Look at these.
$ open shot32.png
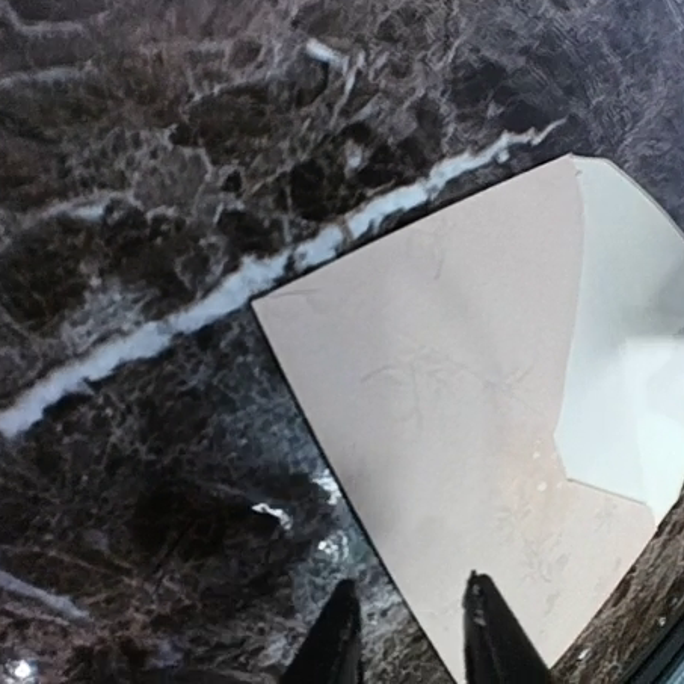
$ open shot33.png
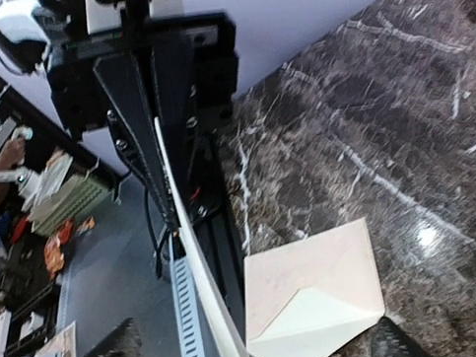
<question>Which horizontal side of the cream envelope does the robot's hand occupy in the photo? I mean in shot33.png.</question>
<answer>left</answer>
